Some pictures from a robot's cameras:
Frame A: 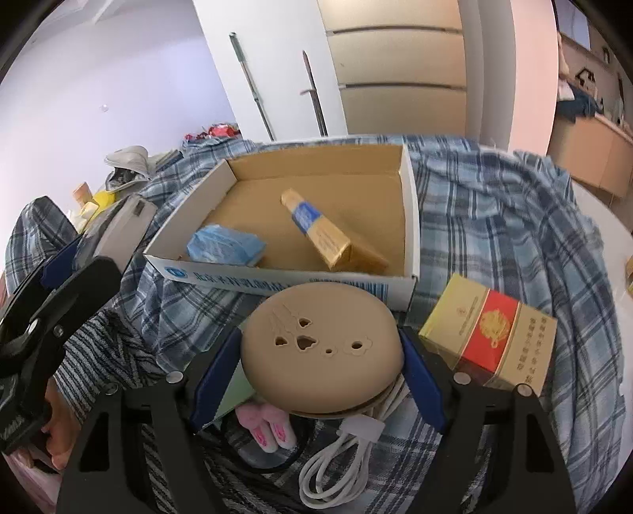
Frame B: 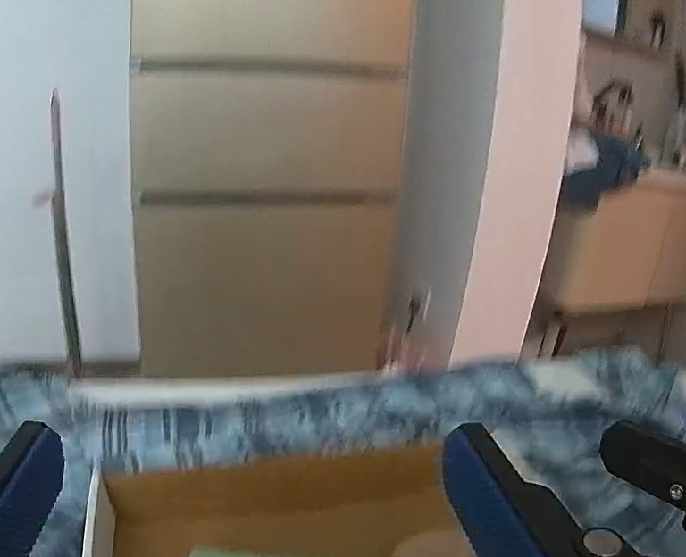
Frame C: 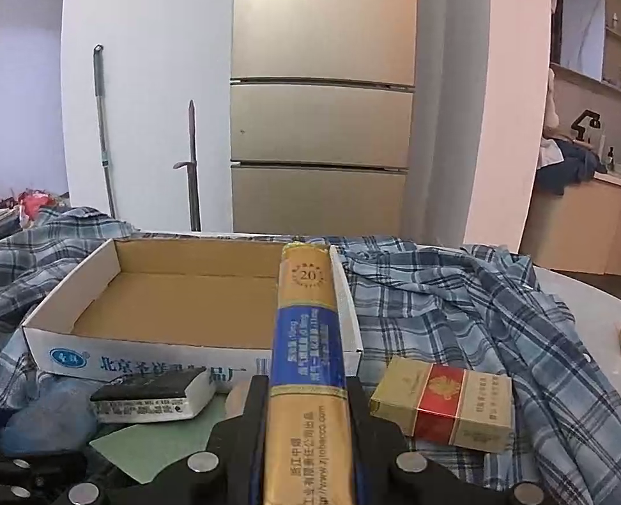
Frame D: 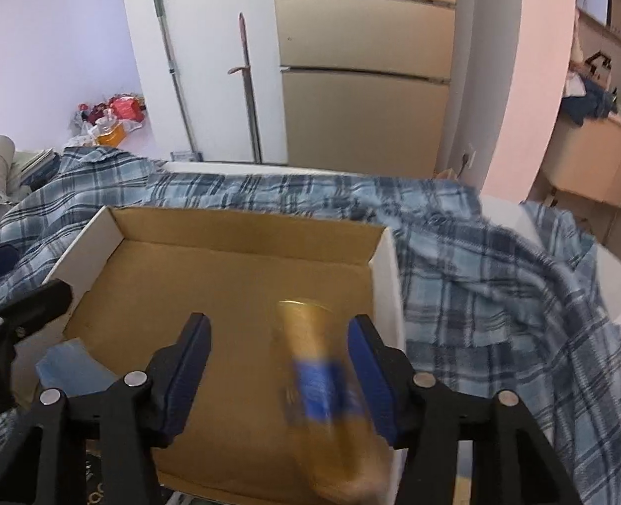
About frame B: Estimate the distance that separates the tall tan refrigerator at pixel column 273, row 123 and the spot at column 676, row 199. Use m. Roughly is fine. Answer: 1.26 m
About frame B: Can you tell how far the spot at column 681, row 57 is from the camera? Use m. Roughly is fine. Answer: 1.77 m
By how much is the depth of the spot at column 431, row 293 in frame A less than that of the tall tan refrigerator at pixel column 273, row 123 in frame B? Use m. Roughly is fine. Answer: 0.81 m
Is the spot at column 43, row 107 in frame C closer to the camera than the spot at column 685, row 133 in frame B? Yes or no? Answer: no
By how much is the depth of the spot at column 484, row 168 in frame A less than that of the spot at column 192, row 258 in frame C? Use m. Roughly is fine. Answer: 0.18 m
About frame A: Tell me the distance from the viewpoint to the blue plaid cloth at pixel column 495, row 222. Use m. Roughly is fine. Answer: 0.18 m
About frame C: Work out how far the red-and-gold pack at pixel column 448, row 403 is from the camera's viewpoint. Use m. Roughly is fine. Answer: 0.21 m
